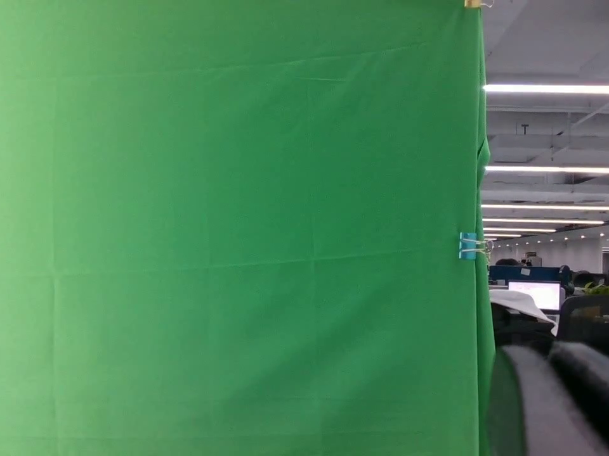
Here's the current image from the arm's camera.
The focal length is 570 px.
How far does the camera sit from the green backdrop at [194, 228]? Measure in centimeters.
Roughly 70.6 cm.
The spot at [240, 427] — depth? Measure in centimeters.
Maybe 67.4 cm.
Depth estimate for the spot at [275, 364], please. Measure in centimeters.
The spot at [275, 364] sits about 67.5 cm away.
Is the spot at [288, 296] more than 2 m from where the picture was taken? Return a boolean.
false
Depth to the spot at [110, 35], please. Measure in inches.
I'd say 28.9 in.
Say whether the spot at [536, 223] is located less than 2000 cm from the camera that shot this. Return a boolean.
true
